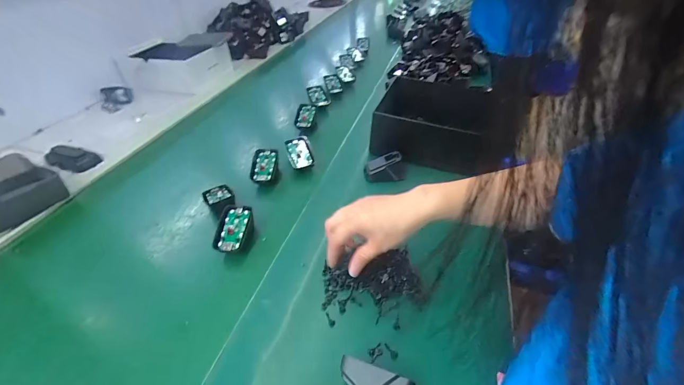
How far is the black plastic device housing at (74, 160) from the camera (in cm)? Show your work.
Edges: (47, 152), (96, 165)
Actual size ≈ 9.8 cm
Size in pixels = √((96 - 47)² + (165 - 152)²) = 51 px
Focal length ≈ 310 px
Distance from the camera = focal length × actual size / size in pixels = 310 × 9.8 / 51 = 59.6 cm
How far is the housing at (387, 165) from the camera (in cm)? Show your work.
Edges: (364, 168), (405, 168)
Actual size ≈ 7.2 cm
Size in pixels = 405 - 364 = 41 px
Distance from the camera = focal length × actual size / size in pixels = 310 × 7.2 / 41 = 54.4 cm
